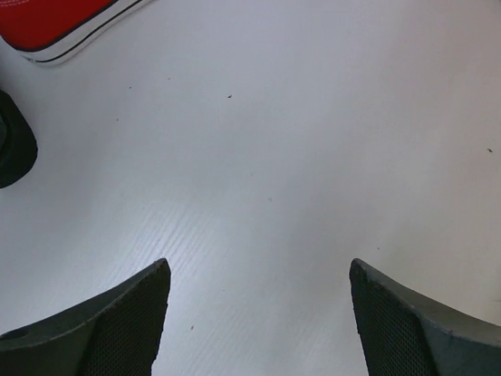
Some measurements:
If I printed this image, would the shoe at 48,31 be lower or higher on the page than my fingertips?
higher

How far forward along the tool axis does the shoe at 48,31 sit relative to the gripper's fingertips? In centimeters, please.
25.7

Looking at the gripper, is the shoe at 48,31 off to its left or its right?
left

